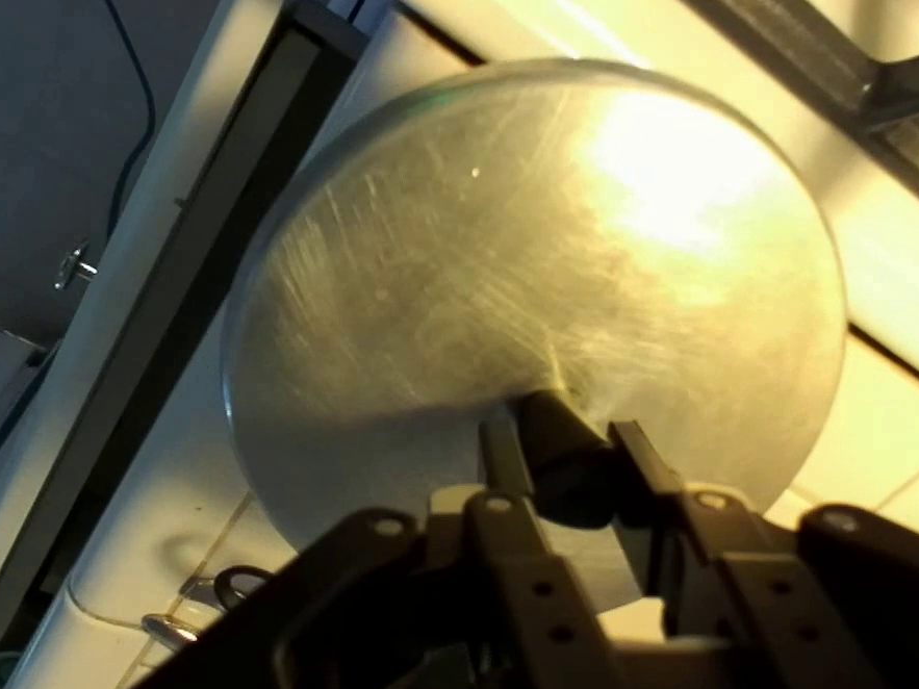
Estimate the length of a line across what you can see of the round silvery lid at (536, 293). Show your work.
Real size ~ 14.0 cm
Opposite edges: (227, 318), (840, 269)
Apparent size = sqrt((840 - 227)**2 + (318 - 269)**2) = 615 px
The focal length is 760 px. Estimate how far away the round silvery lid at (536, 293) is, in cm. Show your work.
Distance = focal length * real size / apparent size = 760 * 14.0 / 615 = 17.3 cm
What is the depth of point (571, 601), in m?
0.095
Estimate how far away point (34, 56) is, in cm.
105.5
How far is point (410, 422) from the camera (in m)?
0.184
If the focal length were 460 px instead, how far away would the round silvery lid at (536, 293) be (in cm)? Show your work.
Distance = focal length * real size / apparent size = 460 * 14.0 / 615 = 10.5 cm
